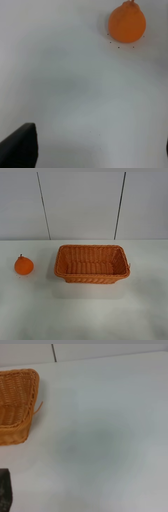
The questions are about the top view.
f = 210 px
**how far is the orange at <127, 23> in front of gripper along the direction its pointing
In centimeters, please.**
Estimated 34.1 cm.

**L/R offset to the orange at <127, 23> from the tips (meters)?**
My estimate is 0.059 m right.

